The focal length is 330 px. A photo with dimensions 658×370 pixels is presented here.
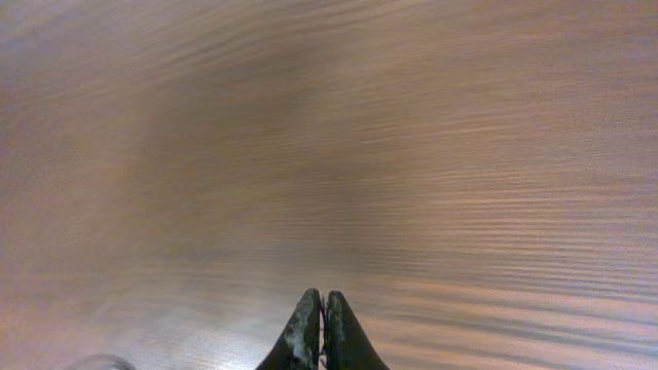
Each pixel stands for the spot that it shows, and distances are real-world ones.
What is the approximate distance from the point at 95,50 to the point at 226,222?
0.744 ft

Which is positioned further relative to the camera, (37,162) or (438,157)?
(37,162)

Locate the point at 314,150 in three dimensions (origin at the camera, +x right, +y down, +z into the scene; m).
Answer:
(-0.007, -0.019, 0.186)

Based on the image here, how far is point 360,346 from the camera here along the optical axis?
6.2cm

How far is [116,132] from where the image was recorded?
26.7 centimetres

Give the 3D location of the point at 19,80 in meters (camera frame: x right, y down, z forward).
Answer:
(-0.329, -0.111, 0.354)

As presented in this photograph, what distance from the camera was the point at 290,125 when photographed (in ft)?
0.640

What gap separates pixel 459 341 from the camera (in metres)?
0.142

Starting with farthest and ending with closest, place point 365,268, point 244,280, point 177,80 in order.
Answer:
point 177,80 → point 244,280 → point 365,268

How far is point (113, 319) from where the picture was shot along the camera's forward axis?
237 millimetres

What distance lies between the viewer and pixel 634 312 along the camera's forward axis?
11.9 centimetres

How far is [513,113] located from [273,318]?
0.156 m

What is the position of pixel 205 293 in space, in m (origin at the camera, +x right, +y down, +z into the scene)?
(-0.075, 0.067, 0.205)

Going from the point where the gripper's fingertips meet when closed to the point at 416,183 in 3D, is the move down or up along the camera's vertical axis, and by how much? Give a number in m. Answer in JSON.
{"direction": "up", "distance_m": 0.035}

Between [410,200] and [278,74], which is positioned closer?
[410,200]

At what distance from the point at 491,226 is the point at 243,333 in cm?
14.3

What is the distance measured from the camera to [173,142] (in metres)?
0.237

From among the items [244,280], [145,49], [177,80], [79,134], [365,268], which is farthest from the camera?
[79,134]

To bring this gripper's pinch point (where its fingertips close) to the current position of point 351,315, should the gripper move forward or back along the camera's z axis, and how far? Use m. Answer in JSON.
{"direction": "back", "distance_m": 0.018}

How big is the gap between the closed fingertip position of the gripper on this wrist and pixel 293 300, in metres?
0.090

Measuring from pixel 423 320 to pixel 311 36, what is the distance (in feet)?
0.542

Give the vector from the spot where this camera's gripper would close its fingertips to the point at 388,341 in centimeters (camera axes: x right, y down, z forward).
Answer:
(2.9, 3.8, 6.0)

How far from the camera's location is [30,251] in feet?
0.975

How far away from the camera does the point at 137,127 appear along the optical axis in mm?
257

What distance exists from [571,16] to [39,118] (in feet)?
1.401

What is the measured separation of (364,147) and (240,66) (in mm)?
107

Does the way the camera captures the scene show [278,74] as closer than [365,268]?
No
